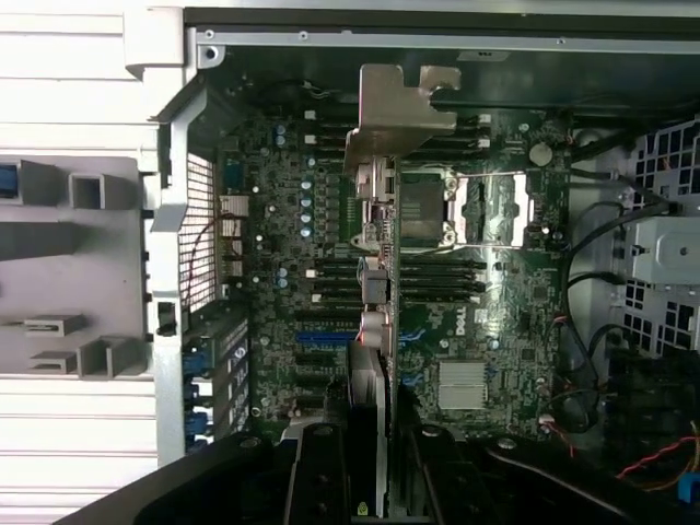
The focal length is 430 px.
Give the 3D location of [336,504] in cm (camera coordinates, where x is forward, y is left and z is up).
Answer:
(7.4, 0.2, -4.1)

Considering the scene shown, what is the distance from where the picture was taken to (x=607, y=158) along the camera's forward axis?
39.8 cm

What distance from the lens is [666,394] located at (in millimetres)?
323

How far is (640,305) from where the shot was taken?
1.247 feet

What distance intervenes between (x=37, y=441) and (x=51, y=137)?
301 millimetres

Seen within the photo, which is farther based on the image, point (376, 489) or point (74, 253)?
point (74, 253)

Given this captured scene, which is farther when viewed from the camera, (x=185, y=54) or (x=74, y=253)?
(x=74, y=253)

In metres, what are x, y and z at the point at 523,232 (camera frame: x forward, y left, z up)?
(0.339, -0.137, 0.028)

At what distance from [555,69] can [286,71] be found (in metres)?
0.172

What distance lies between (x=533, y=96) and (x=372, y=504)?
335 mm

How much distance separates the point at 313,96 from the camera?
35.7 cm

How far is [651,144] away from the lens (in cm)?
36.9

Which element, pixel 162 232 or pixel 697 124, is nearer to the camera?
pixel 162 232

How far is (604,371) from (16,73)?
0.602 meters

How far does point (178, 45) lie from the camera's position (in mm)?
226

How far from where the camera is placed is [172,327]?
0.243m

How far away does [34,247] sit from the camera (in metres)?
0.350

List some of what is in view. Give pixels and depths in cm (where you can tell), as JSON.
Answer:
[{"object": "motherboard", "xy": [273, 218], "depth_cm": 38.5}, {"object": "gpu", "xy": [375, 294]}]
